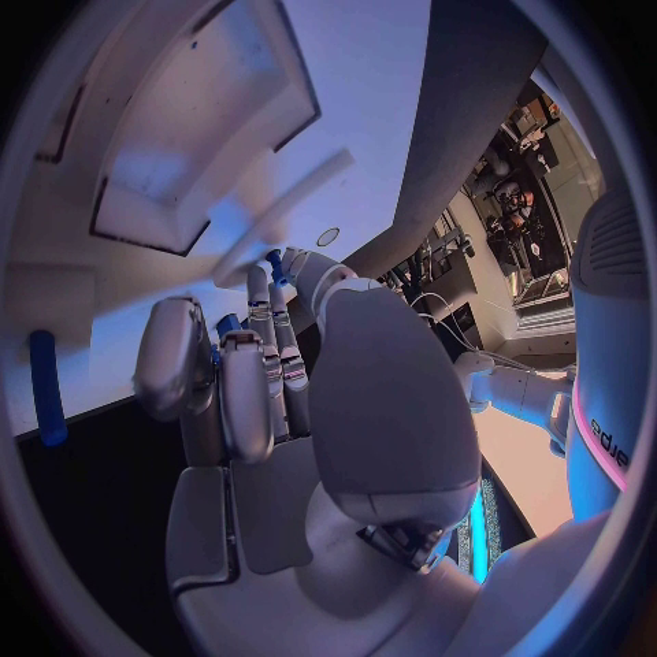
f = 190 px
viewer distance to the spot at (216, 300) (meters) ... 0.139
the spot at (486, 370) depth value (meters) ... 0.319
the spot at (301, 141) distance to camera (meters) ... 0.067
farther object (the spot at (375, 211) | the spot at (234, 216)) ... spot at (375, 211)
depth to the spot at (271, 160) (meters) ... 0.068
